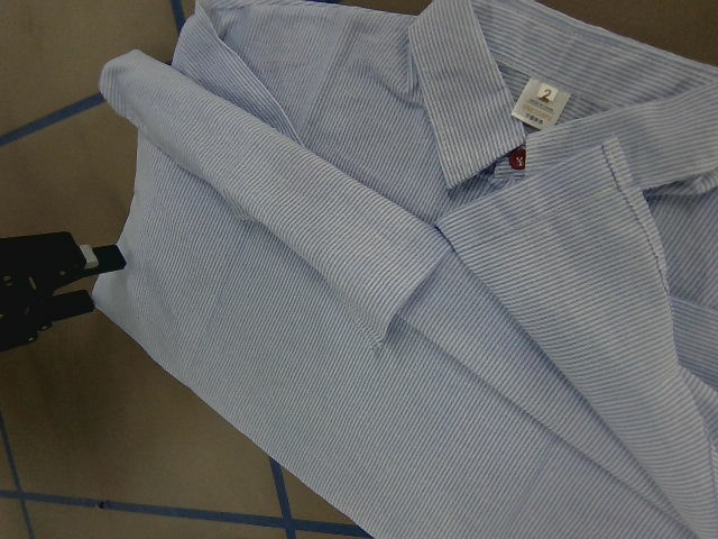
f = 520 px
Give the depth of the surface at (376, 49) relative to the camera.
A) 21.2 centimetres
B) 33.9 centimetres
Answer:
B
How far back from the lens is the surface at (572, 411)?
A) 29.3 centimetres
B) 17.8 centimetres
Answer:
A
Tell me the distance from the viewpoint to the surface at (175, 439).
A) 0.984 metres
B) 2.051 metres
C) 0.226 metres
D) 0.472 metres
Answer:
D
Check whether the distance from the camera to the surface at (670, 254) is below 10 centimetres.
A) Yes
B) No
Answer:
B
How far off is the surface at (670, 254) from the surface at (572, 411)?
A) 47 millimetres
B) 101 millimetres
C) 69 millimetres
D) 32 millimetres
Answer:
B
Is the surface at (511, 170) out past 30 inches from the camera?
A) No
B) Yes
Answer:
A
